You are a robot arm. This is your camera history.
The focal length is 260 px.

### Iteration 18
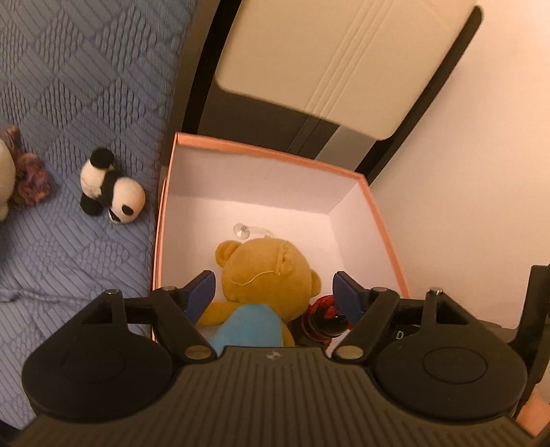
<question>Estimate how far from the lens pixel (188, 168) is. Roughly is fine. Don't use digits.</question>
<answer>Thirty-three centimetres.</answer>

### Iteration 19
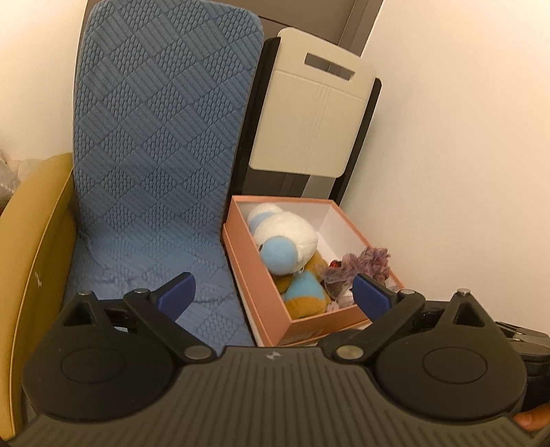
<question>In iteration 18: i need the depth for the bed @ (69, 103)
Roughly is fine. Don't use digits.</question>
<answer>Twenty-two centimetres.</answer>
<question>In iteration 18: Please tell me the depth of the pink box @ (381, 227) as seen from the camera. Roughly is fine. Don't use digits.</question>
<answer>Thirty-nine centimetres.</answer>
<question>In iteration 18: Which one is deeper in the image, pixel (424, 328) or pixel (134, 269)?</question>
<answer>Pixel (134, 269).</answer>
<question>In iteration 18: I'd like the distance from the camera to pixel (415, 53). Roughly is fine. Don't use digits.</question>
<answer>Twenty-eight centimetres.</answer>
